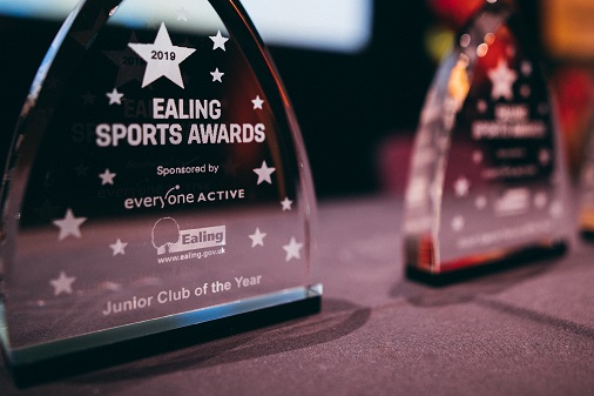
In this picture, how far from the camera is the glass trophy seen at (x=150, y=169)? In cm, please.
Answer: 25.8cm
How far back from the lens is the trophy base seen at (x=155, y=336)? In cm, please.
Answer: 25.1cm
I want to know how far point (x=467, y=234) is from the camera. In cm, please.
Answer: 35.0cm
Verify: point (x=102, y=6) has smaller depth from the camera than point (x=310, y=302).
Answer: yes
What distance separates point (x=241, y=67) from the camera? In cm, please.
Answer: 28.1cm
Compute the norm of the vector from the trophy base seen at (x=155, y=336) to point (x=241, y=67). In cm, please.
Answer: 12.1cm
